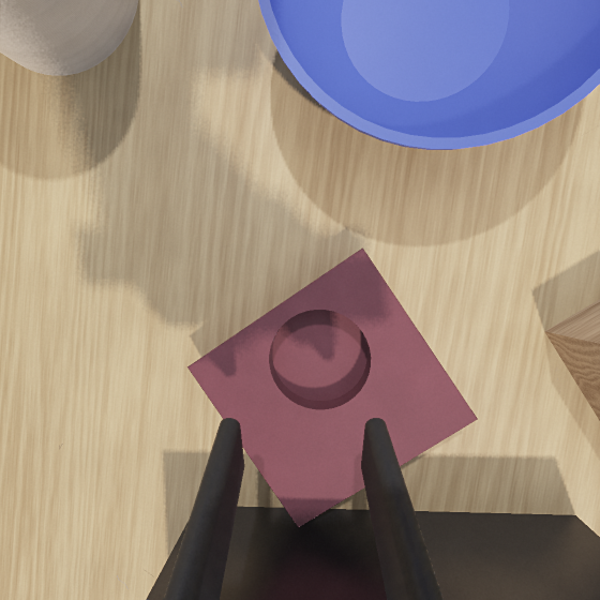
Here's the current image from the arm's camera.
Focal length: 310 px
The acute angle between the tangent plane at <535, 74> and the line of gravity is 48 degrees.
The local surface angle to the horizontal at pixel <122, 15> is 86 degrees.
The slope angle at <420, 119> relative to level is 39 degrees.
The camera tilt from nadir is 5 degrees.
